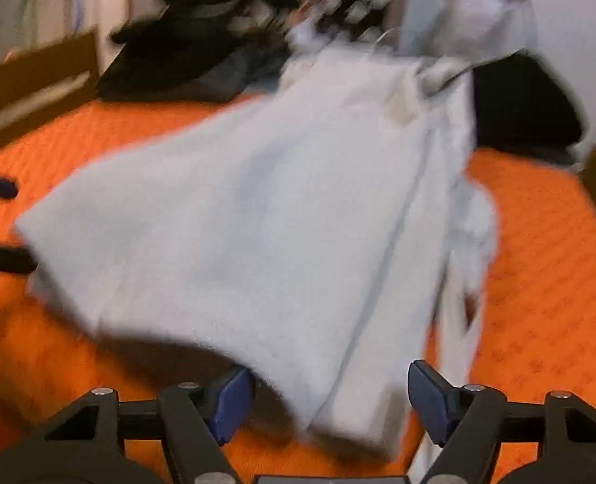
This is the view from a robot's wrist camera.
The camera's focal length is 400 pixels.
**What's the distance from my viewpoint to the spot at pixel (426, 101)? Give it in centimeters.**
45.3 centimeters

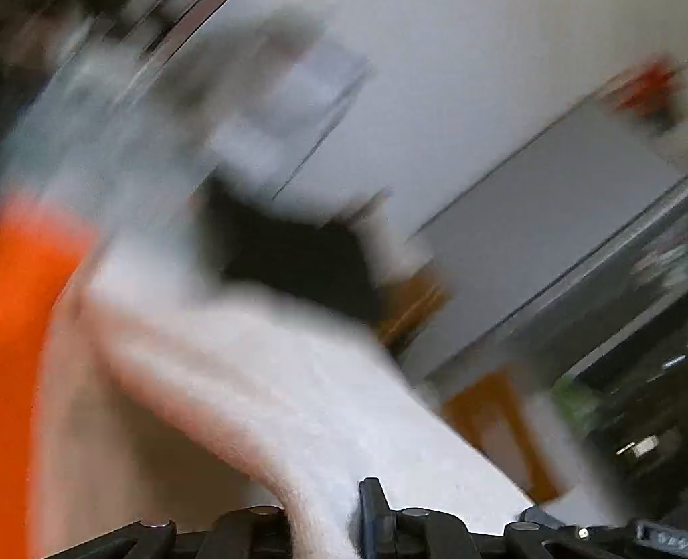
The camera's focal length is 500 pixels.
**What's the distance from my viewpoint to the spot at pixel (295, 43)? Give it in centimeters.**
107.4 centimeters

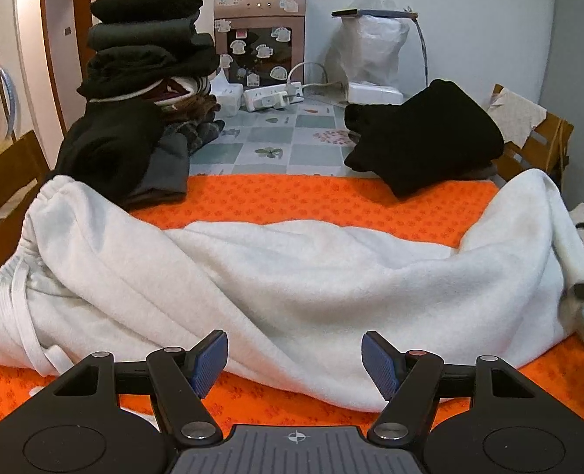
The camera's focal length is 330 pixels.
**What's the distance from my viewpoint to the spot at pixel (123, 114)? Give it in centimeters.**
47.0 centimeters

